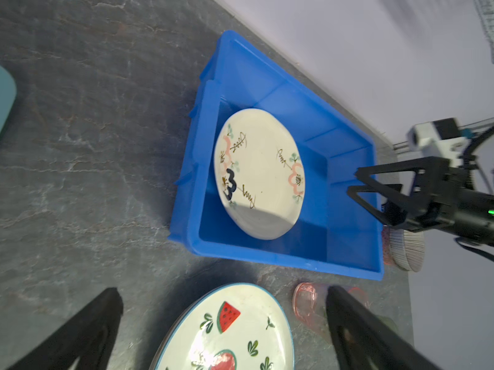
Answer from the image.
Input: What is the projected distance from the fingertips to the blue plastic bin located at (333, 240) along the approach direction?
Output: 26.1 centimetres
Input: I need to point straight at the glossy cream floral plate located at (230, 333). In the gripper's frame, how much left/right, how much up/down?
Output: right: 1.6 centimetres; down: 19.8 centimetres
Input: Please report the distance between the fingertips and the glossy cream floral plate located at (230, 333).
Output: 22.1 centimetres
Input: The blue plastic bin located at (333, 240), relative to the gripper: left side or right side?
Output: right
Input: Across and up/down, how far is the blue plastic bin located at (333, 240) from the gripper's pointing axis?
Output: right: 23.4 centimetres; down: 20.0 centimetres
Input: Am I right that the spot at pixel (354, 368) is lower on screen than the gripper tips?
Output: yes
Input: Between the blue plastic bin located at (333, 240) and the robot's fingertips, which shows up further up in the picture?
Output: the blue plastic bin located at (333, 240)
